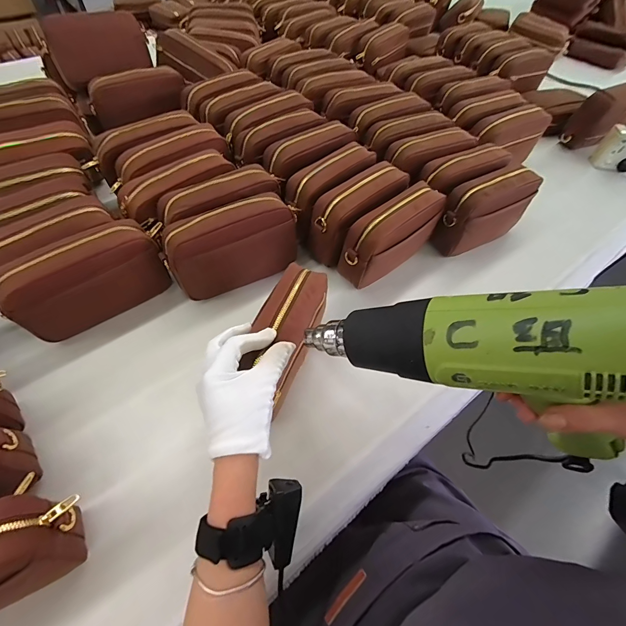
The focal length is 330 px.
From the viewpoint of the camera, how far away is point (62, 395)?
1.393ft

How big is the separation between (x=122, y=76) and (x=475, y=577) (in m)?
0.929

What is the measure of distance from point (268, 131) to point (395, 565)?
684 mm

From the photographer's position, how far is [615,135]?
72.2cm

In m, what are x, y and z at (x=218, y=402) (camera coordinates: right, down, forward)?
(-0.087, 0.082, 0.304)

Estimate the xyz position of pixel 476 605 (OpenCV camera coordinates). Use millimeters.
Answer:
(117, 210, 239)

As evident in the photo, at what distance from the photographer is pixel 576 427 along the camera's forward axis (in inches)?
9.24

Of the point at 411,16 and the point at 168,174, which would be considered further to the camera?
the point at 411,16

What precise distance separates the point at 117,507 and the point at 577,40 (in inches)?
63.30

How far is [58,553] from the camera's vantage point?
0.946 ft

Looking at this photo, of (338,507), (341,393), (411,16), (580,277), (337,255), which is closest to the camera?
(338,507)

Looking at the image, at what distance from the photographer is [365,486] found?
1.349 feet

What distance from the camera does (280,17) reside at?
887 millimetres

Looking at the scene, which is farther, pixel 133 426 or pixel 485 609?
pixel 133 426

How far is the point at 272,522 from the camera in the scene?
30.5 centimetres

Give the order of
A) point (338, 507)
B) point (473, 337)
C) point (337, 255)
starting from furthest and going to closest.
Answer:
point (337, 255) > point (338, 507) > point (473, 337)

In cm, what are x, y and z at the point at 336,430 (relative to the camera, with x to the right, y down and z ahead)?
(3.1, 15.5, 43.9)

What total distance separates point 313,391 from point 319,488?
4.65 inches

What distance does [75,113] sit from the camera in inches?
24.10

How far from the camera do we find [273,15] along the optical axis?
92.1 cm

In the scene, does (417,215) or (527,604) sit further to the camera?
(417,215)

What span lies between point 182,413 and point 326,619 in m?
0.296

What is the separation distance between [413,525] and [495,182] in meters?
0.525
